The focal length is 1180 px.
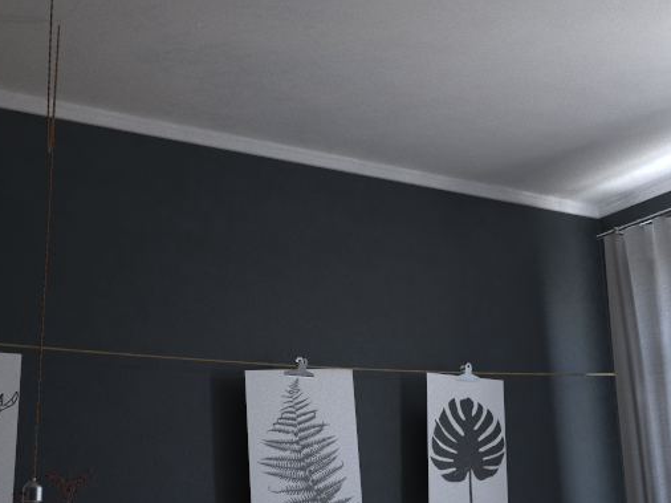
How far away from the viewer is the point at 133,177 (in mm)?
4473

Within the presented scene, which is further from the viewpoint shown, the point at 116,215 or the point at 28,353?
the point at 116,215

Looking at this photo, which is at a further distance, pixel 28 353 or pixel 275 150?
pixel 275 150

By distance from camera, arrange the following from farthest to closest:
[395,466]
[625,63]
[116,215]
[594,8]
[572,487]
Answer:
[572,487]
[395,466]
[116,215]
[625,63]
[594,8]

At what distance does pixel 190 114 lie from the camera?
450 cm

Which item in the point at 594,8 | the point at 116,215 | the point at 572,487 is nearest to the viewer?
the point at 594,8

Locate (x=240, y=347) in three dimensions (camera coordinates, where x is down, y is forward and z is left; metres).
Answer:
(0.36, 4.53, 0.35)

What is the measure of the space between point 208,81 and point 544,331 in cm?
206

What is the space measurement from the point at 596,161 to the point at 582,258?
0.68m

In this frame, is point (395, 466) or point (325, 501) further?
point (395, 466)

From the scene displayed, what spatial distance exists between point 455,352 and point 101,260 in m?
1.58

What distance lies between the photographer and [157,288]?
441cm

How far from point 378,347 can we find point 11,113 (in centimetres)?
168

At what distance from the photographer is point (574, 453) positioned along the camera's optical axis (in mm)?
5275

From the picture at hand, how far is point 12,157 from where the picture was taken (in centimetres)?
425

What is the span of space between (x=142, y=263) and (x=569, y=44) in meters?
1.74

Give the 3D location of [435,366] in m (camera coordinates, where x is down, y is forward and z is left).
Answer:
(0.49, 4.99, -0.42)

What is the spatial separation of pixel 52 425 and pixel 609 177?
2662mm

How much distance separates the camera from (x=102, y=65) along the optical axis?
13.3 ft

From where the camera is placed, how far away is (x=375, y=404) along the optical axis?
15.7 ft

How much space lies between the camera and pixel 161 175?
453 cm

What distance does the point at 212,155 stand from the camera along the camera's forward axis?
4672mm

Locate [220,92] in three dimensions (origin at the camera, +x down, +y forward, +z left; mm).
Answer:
(-576, 4297, 412)
